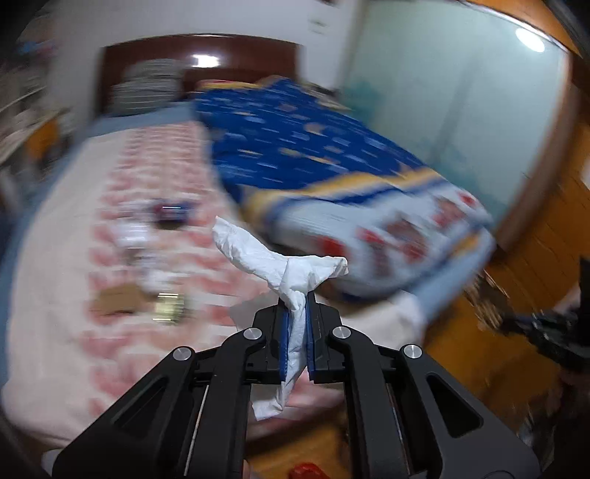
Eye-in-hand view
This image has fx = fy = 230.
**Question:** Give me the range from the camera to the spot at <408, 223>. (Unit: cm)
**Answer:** 43.7 cm.

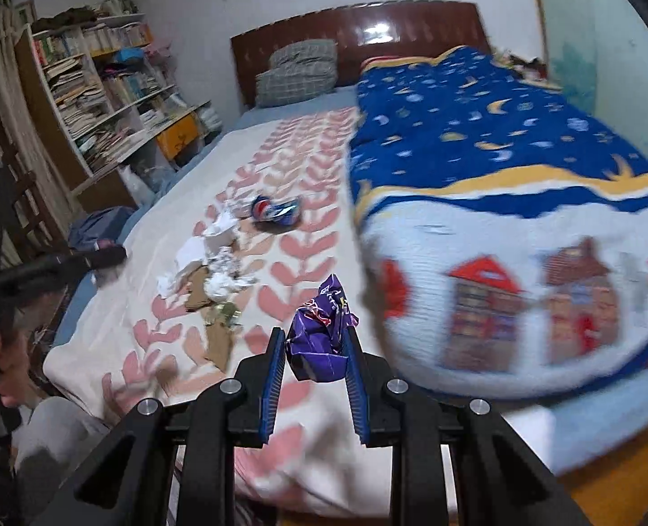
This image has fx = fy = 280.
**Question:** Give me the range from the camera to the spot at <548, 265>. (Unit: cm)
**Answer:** 19.4 cm.

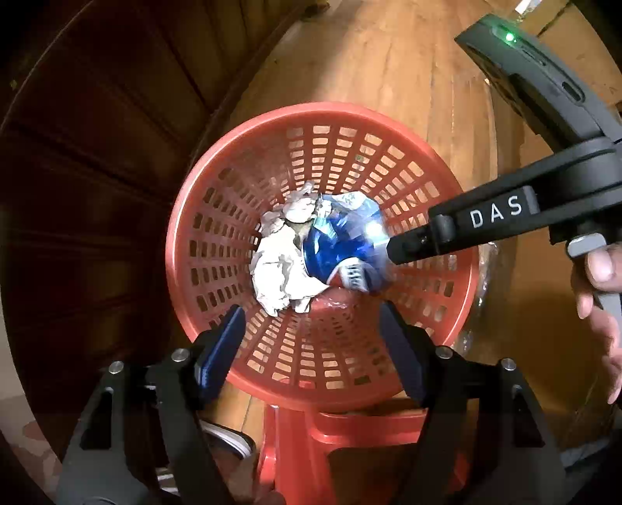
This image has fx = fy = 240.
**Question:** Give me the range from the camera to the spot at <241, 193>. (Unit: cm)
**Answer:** 23.1 cm.

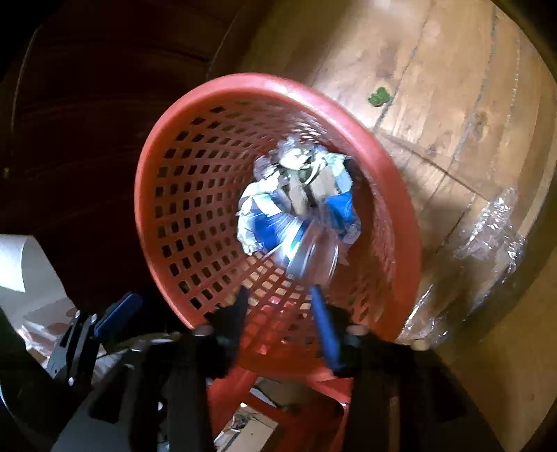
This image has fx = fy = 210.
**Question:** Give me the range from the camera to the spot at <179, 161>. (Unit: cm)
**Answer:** 20.6 cm.

